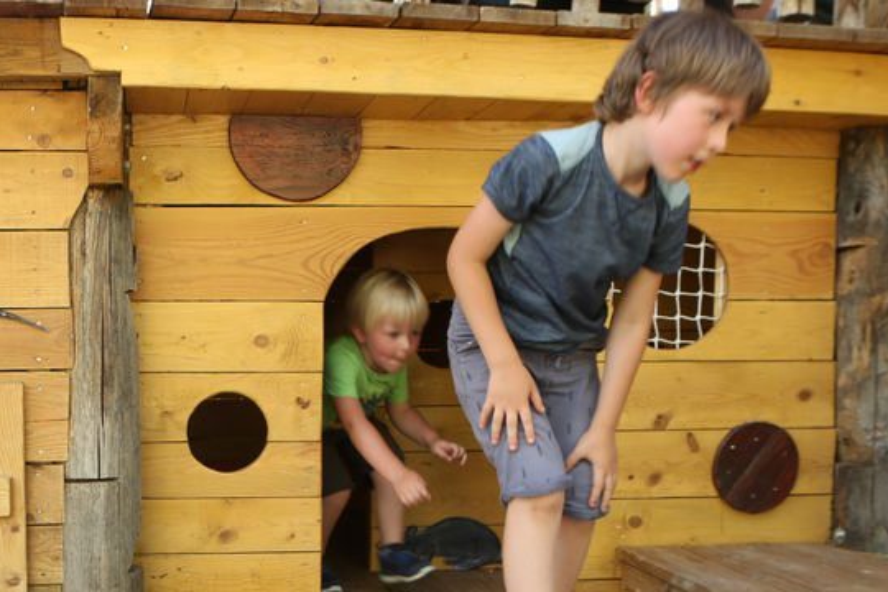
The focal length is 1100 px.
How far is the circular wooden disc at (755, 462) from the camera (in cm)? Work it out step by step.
Endpoints: (755, 421), (755, 514)
True size: about 27.4 cm
Apparent size = 514 - 421 = 93 px
Distance from the camera = focal length * true size / apparent size = 1100 * 27.4 / 93 = 324.1 cm
